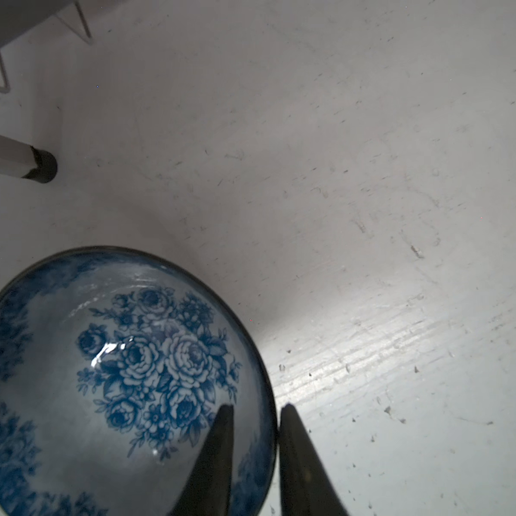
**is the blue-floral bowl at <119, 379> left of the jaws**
yes

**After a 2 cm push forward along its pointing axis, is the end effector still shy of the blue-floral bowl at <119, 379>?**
yes

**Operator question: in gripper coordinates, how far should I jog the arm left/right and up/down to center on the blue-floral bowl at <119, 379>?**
left: 6.3 cm, down: 2.6 cm

